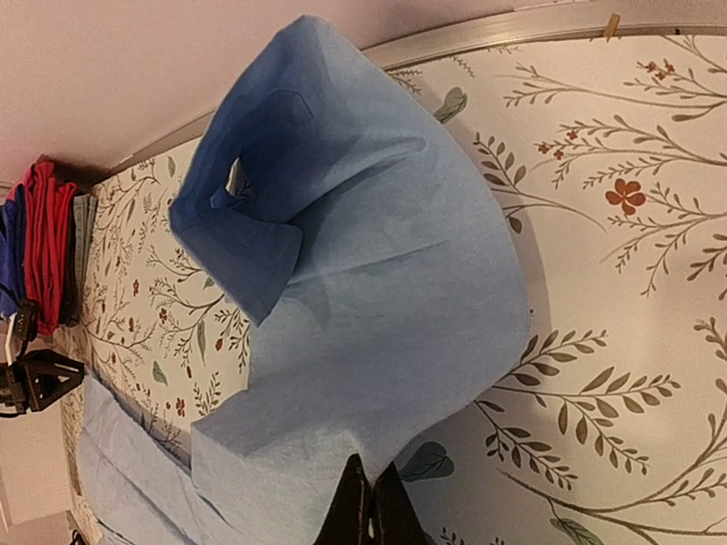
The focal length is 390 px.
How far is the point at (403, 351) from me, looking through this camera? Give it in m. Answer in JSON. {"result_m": 0.167}
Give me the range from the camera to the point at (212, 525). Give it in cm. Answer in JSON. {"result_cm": 24.8}
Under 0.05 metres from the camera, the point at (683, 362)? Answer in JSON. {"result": false}
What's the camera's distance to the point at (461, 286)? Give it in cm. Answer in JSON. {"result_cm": 15.7}
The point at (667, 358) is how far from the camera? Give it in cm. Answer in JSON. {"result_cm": 11.0}
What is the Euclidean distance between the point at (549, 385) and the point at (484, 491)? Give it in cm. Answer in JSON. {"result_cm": 5.5}
